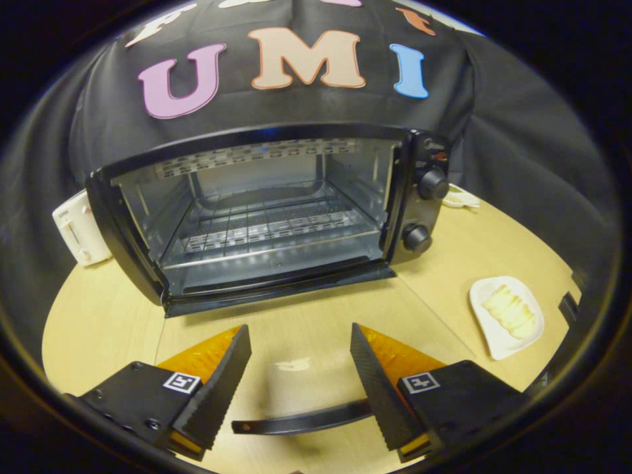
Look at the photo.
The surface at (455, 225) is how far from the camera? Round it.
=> It's 15in away.
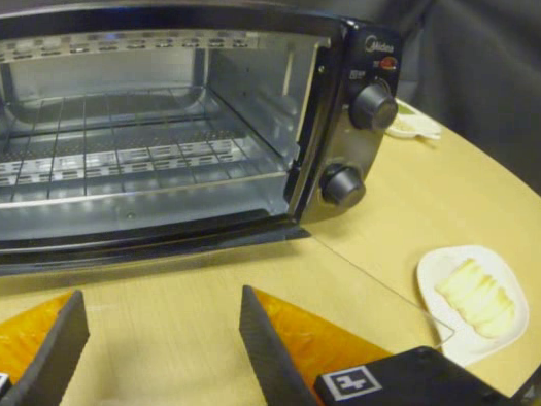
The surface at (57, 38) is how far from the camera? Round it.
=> It's 4in away.
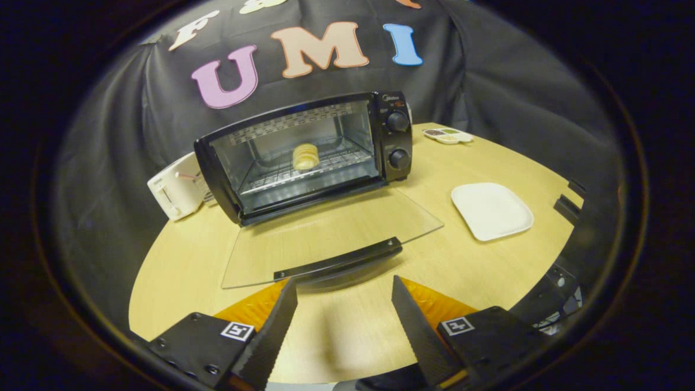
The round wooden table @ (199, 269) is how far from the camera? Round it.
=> It's 10in away.
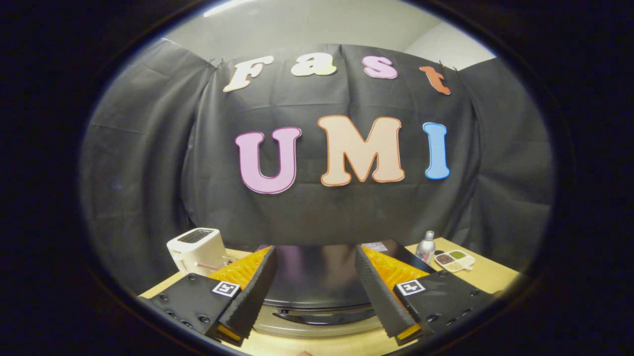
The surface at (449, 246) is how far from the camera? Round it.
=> It's 19in away.
